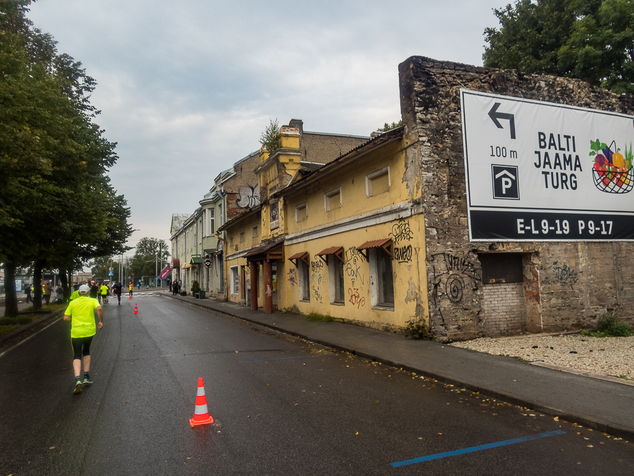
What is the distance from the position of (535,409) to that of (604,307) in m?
8.66

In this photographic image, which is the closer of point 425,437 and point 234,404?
point 425,437

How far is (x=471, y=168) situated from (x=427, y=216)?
184cm

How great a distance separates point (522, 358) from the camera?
8492mm

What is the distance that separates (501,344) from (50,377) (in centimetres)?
939

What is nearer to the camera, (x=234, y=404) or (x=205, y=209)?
(x=234, y=404)

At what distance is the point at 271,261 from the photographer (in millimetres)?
20422

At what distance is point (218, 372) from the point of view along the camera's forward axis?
8359 millimetres

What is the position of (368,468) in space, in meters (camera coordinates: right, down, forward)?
(0.46, 2.09, 4.06)

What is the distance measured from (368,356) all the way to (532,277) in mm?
5410

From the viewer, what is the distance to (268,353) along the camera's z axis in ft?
34.4

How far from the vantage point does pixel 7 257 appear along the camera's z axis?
1664 cm

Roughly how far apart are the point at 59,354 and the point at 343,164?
31.2 feet

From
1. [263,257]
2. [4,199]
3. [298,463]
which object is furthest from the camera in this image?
[263,257]

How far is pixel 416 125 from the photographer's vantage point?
11344 millimetres

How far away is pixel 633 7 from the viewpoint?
1747cm

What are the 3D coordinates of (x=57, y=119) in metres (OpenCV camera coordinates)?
(-8.08, -3.68, 13.96)

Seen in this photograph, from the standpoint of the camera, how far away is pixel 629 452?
14.4 ft

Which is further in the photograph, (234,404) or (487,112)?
(487,112)

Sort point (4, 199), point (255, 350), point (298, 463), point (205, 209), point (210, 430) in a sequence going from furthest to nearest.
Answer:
point (205, 209) > point (4, 199) > point (255, 350) > point (210, 430) > point (298, 463)

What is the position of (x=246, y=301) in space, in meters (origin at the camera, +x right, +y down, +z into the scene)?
(-4.18, 3.74, 26.59)

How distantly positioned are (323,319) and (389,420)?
35.4 feet

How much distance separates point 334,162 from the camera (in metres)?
14.7
